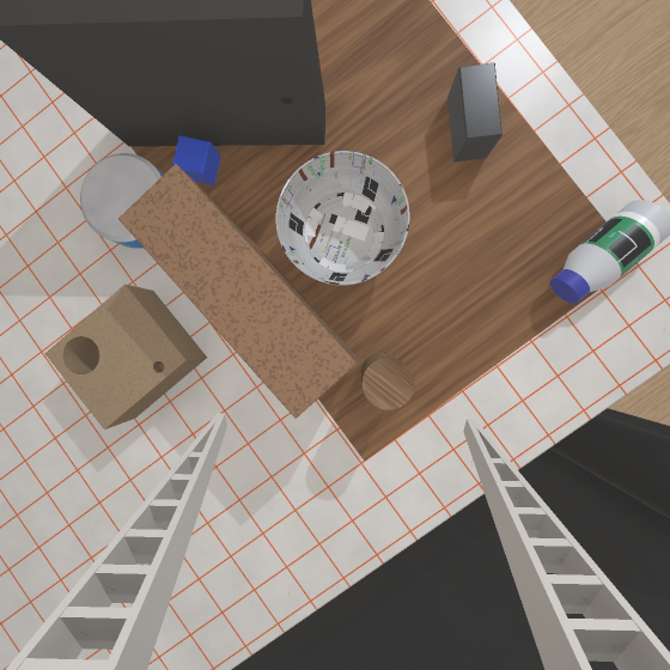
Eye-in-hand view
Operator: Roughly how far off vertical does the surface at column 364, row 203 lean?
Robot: 41 deg
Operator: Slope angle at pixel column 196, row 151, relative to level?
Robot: 0 deg
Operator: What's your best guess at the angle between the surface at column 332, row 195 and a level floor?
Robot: 52 deg
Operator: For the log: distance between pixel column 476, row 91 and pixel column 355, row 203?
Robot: 5.5 inches
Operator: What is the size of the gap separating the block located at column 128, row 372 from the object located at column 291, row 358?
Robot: 2.0 inches
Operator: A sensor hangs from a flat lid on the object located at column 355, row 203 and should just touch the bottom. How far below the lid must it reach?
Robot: 2.2 inches
